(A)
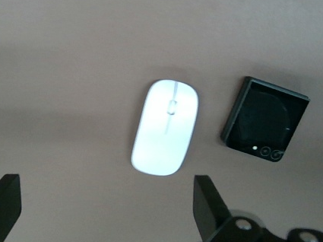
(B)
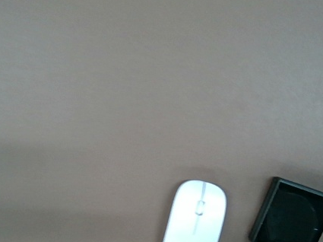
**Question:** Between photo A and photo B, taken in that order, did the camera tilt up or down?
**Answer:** up

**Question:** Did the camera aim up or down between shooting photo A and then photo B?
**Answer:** up

